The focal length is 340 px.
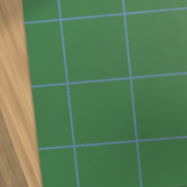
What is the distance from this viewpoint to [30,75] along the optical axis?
330mm

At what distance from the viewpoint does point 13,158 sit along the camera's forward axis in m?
1.219

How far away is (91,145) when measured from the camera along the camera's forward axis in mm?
322

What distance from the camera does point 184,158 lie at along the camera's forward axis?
301 millimetres

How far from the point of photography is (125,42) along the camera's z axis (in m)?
0.300
